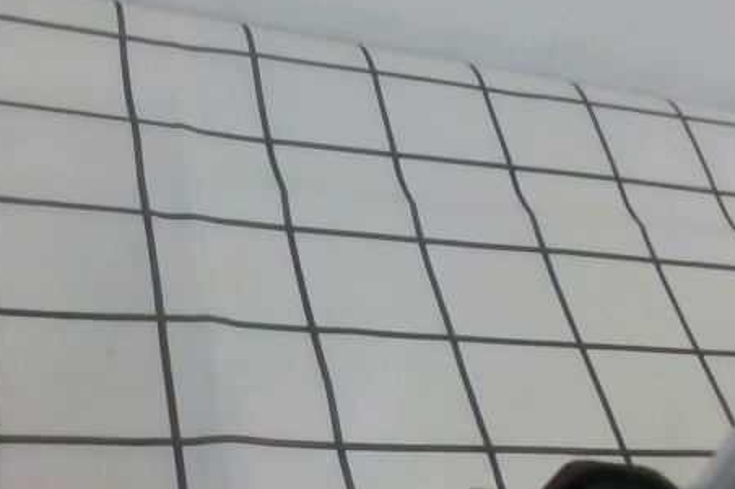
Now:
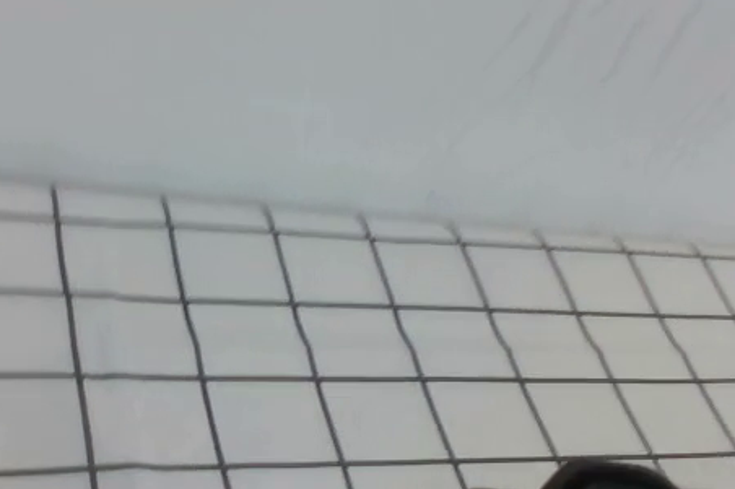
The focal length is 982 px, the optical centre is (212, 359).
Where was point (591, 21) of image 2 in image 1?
out of view
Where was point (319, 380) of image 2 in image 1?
[424, 242]
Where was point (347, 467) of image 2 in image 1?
[457, 341]
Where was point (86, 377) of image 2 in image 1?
[155, 215]
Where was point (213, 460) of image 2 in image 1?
[302, 321]
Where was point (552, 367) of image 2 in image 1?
[692, 250]
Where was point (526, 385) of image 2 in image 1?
[662, 267]
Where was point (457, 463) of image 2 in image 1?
[585, 348]
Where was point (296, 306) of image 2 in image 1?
[398, 157]
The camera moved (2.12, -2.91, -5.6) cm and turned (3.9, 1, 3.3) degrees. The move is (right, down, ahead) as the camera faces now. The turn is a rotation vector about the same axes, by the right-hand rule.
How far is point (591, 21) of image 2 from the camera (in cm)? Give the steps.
Same point in image 1: out of view, so can't triangulate
Depth ≈ 40.7 cm
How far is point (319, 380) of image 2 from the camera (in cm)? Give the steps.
Same point in image 1: (424, 242)
Lens distortion: small
Corrected for the turn = (424, 242) rotated by (-3.9, -1, -3.3) degrees = (400, 298)
Parallax in y = 298 − 380 = -82 px
Pixels from centre = 298 − 359 = -61 px
Depth = (focal length × move down − pixels from centre × move ahead) / parallax = (982 × (-2.91) − (-61) × (-5.6)) / (-82) = (-2857.62 − 341.6) / (-82) = -3199.22 / (-82) = 39.0 cm
